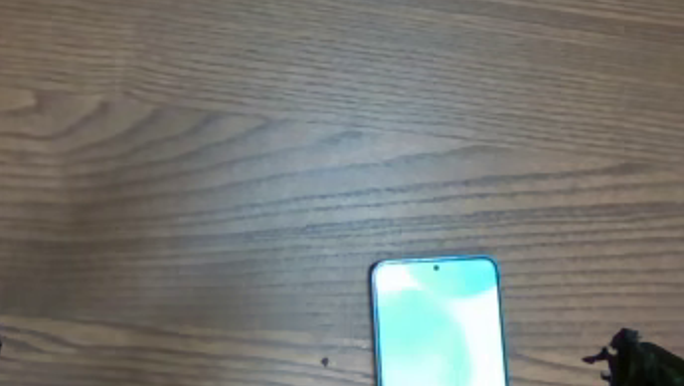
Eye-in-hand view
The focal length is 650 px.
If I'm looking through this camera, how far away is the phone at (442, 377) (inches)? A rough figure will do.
15 inches
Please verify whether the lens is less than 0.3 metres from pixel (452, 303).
no
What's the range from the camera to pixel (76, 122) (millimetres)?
354 millimetres
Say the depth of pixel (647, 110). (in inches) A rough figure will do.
17 inches
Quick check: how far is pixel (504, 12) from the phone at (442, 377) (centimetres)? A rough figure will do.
23 centimetres
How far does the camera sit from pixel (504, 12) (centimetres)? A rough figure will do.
41 centimetres
